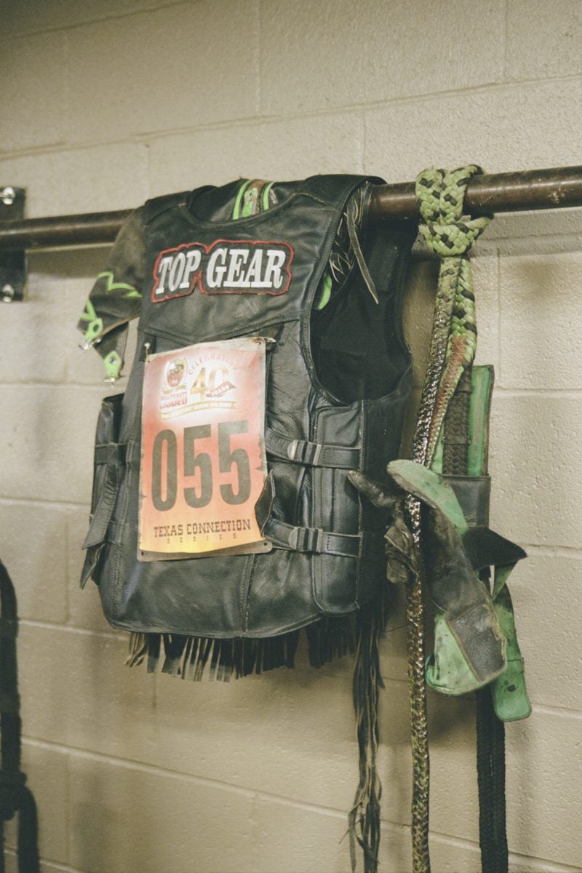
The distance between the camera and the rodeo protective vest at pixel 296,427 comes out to 5 ft.
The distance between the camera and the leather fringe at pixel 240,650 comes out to 6 ft.
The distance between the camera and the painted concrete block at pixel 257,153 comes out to 6 ft.
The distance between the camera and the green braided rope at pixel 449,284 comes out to 5 ft.
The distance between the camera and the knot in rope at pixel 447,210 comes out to 5 ft.
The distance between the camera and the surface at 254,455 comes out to 5 ft.
